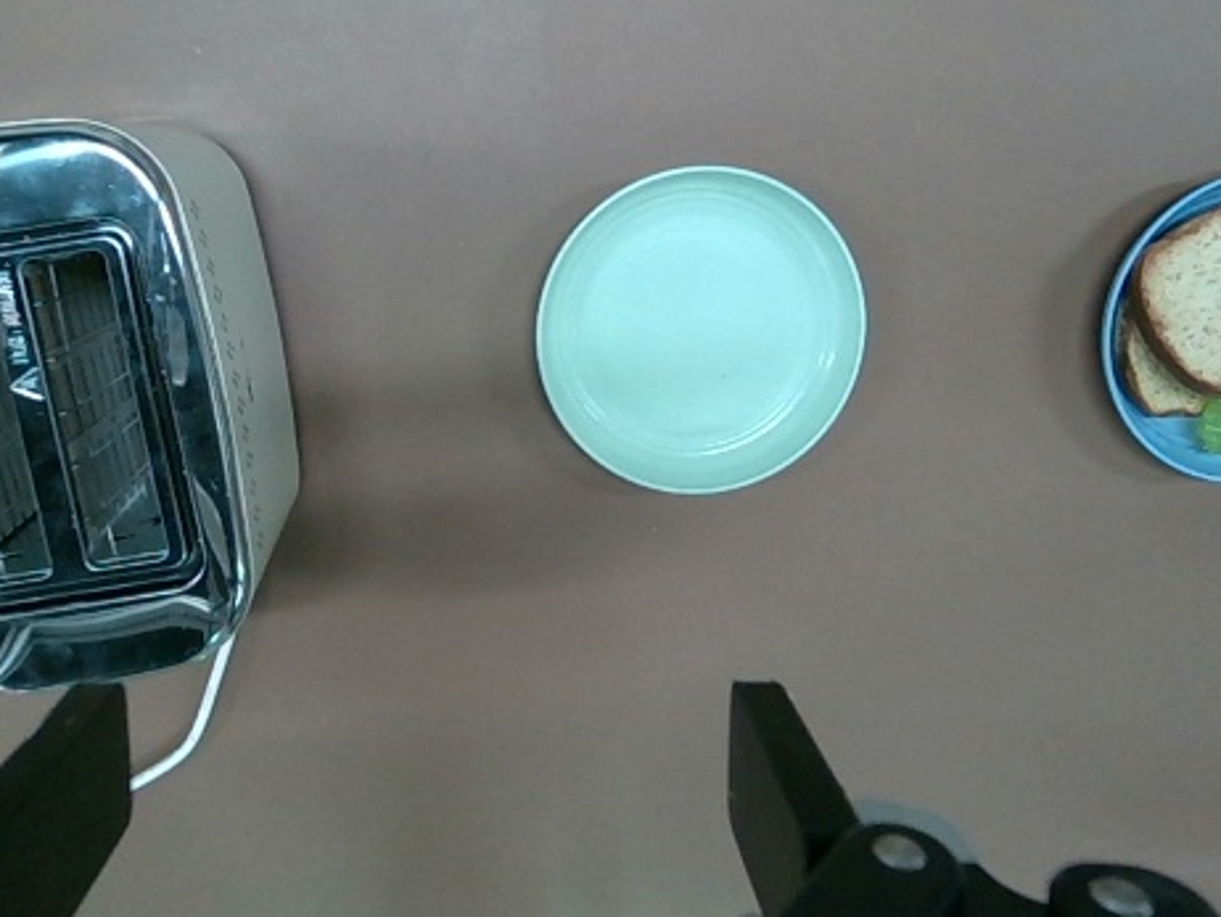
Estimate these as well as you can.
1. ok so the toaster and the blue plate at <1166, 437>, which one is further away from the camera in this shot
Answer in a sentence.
Between the toaster and the blue plate at <1166, 437>, the greater distance from the camera belongs to the blue plate.
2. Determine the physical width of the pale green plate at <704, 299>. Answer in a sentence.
The real width of the pale green plate at <704, 299> is roughly 19.9 cm.
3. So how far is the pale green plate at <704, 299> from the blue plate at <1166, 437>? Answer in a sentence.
The actual distance between the pale green plate at <704, 299> and the blue plate at <1166, 437> is close to 31.4 cm.
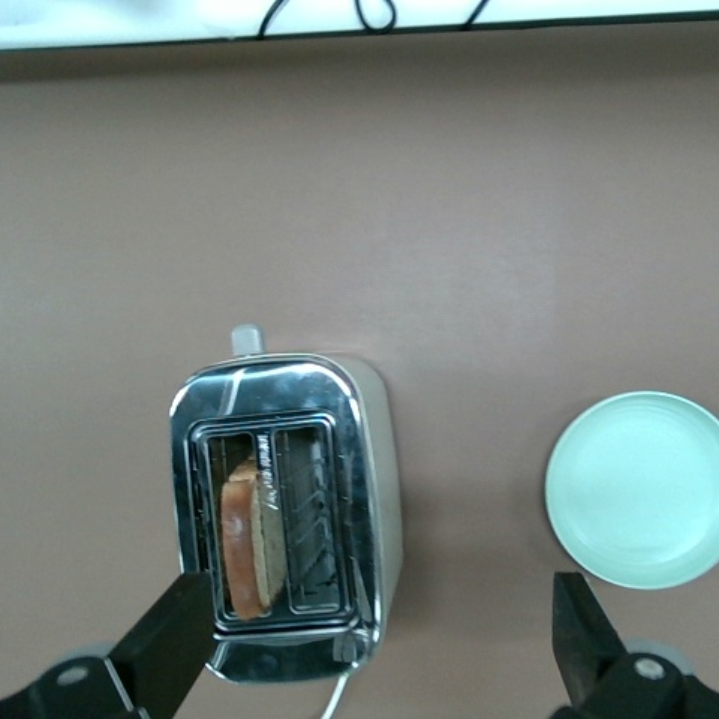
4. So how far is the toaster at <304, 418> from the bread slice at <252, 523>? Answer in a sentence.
The actual distance between the toaster at <304, 418> and the bread slice at <252, 523> is close to 8.3 cm.
